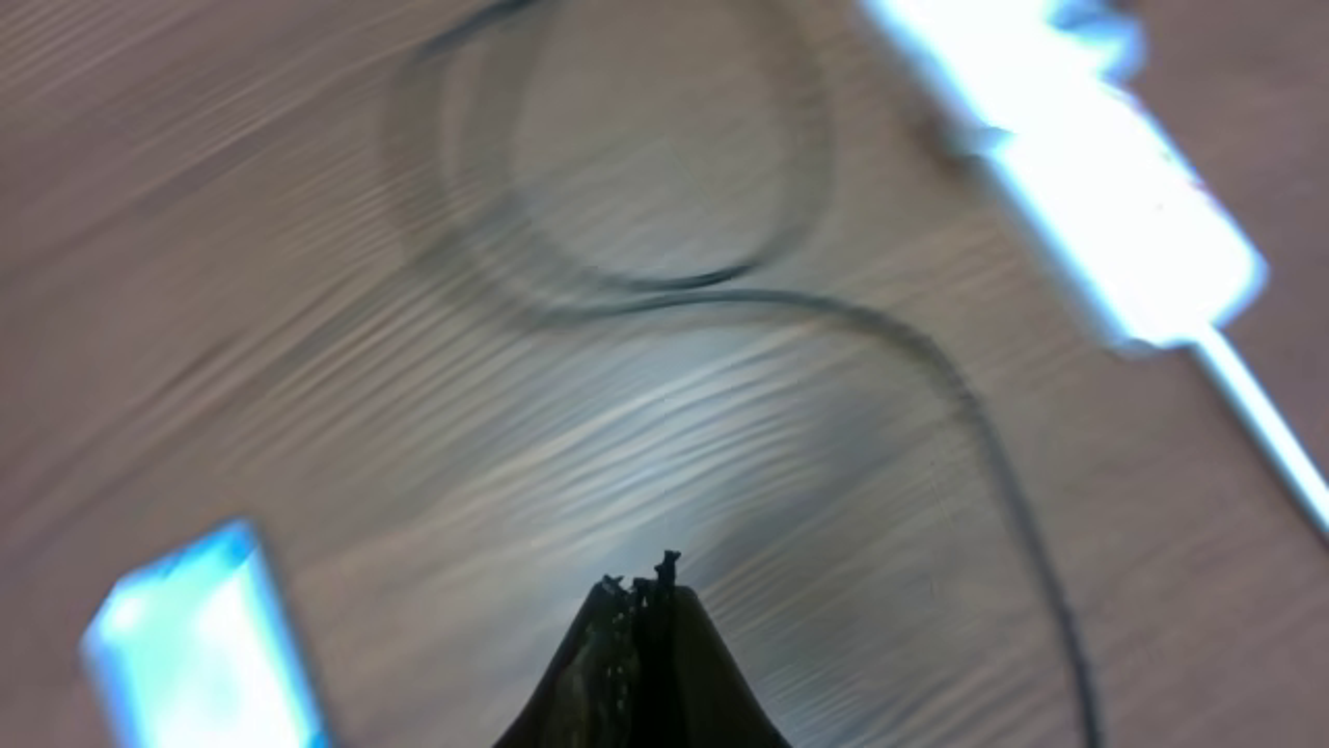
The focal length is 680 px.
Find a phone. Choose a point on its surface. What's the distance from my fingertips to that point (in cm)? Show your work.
Where the fingertips would meet: at (657, 619), depth ≈ 9.5 cm
Phone: at (192, 657), depth ≈ 30.0 cm
Ahead = object depth - fingertip depth = 30.0 - 9.5 = 20.5 cm
Right of the fingertips ≈ -20.9 cm
Down from the fingertips ≈ 9.4 cm
Total distance = sqrt(ahead^2 + right^2 + down^2) = sqrt(20.5^2 + (-20.9)^2 + 9.4^2) = 30.7 cm
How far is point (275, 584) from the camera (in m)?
0.303
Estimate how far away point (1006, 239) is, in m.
0.308
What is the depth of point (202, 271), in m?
0.334
